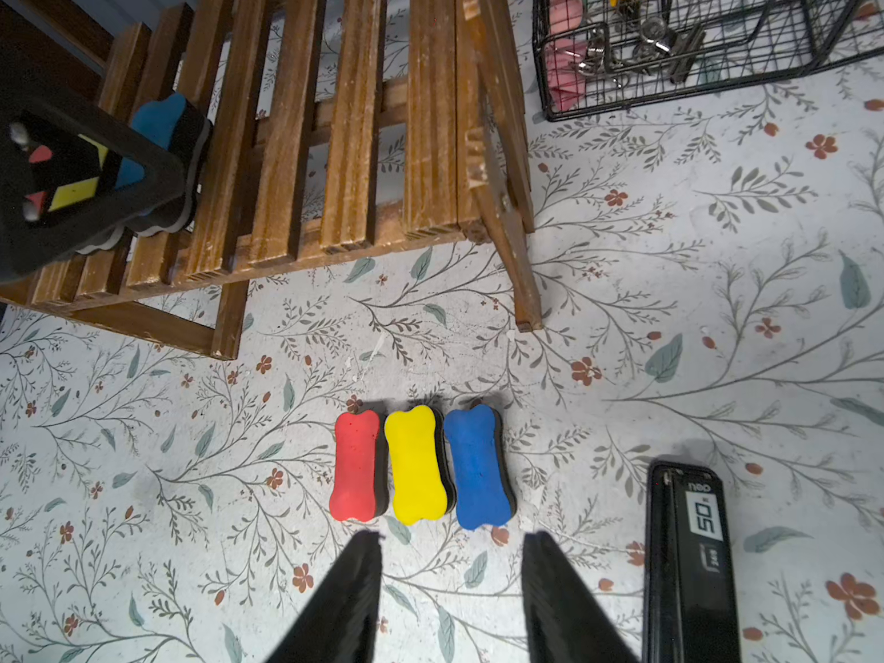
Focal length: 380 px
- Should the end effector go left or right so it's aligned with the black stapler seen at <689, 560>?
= right
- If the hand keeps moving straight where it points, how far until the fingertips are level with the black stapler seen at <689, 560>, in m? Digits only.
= 0.059
